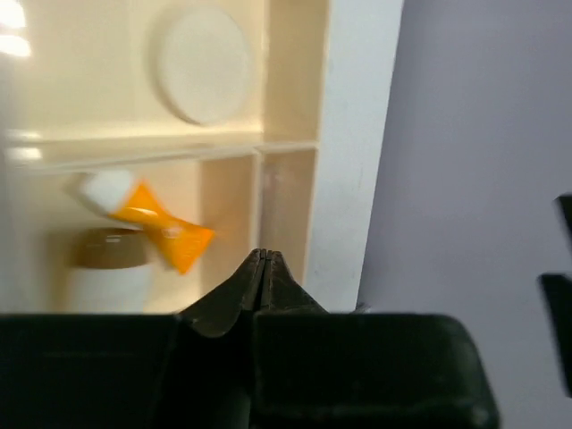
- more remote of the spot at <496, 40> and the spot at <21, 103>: The spot at <496, 40>.
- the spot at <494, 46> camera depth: 0.46 metres.
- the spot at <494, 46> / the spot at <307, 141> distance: 0.35 metres.
